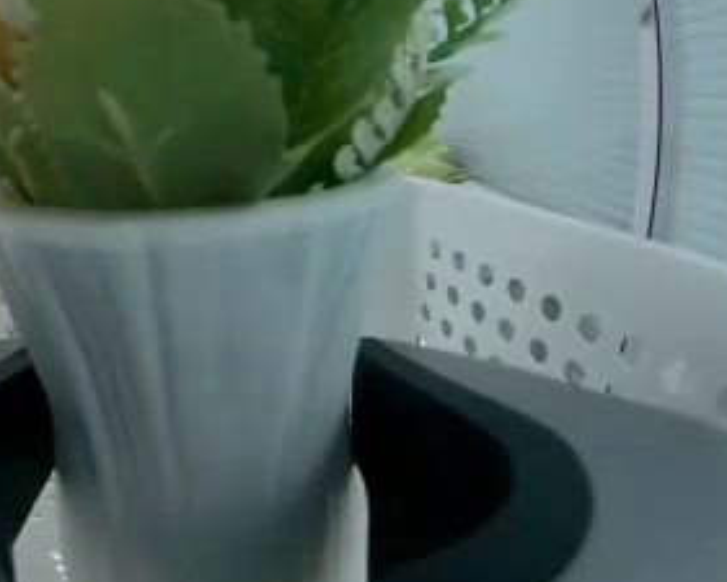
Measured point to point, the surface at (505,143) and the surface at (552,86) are 18.9 centimeters apart.
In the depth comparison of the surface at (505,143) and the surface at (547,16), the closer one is the surface at (547,16).
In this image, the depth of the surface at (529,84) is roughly 77.1 centimeters.
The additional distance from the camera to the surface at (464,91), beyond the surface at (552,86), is 30.8 centimeters.
